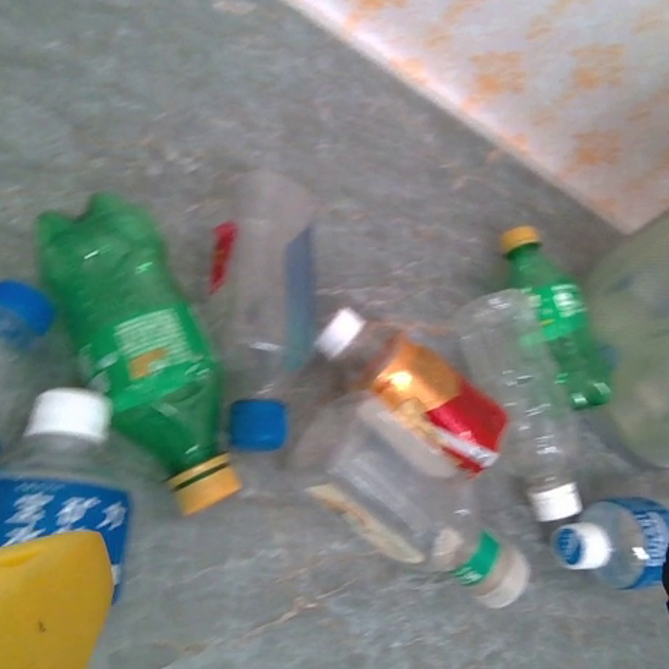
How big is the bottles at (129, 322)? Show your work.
Physical size ~ 15.3 cm
Edges: (80, 214), (212, 502)
Size in pixels = sqrt((212 - 80)**2 + (502 - 214)**2) = 317 px
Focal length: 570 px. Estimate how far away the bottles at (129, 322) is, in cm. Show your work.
Distance from the camera = focal length * physical size / size in pixels = 570 * 15.3 / 317 = 27.5 cm
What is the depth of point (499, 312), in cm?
40.5
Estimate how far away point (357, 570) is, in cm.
33.7
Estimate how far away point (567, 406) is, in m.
0.401
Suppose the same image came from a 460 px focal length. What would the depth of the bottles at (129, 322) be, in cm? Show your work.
Distance from the camera = focal length * physical size / size in pixels = 460 * 15.3 / 317 = 22.2 cm
